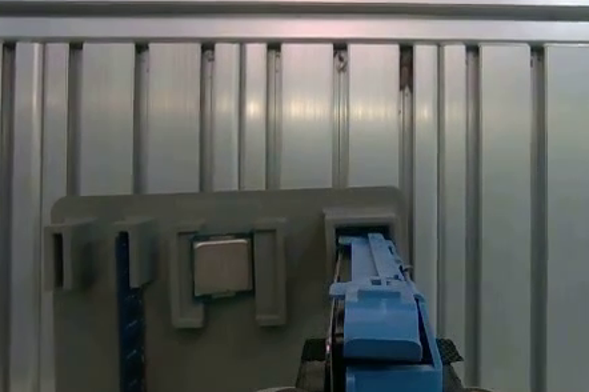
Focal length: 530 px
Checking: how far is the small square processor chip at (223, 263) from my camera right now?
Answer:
12 in.
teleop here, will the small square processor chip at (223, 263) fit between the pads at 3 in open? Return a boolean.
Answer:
True
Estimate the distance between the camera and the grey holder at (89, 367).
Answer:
12 in.
